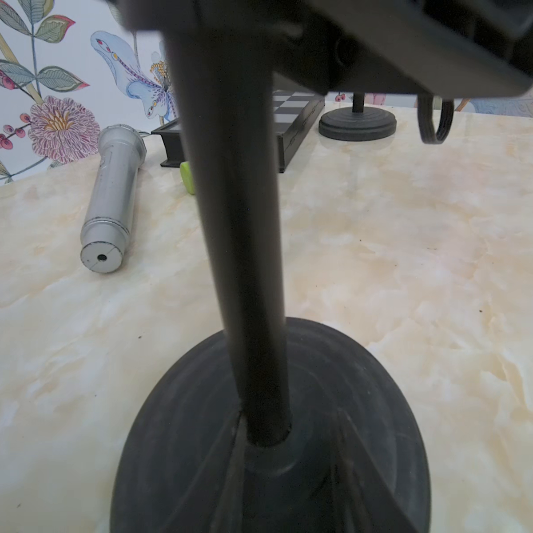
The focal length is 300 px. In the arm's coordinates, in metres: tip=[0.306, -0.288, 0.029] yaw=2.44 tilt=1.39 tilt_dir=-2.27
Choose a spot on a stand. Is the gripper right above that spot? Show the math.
Stand: pixel (212, 463)
Spot straight below the gripper: (290, 428)
Offset right in the image ≈ -0.018 m
Offset up in the image ≈ -0.016 m
Image right, in the arm's axes = (cos(yaw), sin(yaw)) = (cos(2.44), sin(2.44)) = (-0.764, 0.645)
Image up, in the arm's axes = (-sin(yaw), cos(yaw)) = (-0.645, -0.764)
Move = offset right * image right + offset up * image up = -0.018 * (-0.764, 0.645) + (-0.016) * (-0.645, -0.764) = (0.024, 0.001) m
Goal = tip + move = (0.306, -0.288) + (0.024, 0.001) = (0.330, -0.287) m
Length of the move = sqrt(0.024^2 + 0.001^2) = 0.024 m
Lined up (within 0.02 m)? 0.024 >= 0.02, so no
